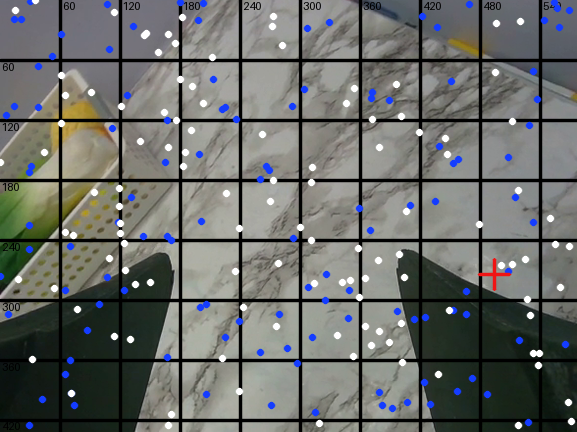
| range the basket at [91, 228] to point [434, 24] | 429 millimeters |
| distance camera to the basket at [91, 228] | 435 millimeters |
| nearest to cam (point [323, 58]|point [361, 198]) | Point [361, 198] |
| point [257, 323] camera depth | 361 millimeters |
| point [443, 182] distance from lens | 320 millimeters |
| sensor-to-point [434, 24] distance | 386 millimeters |
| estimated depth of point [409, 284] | 132 millimeters |
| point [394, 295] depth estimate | 311 millimeters |
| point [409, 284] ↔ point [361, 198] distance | 223 millimeters |
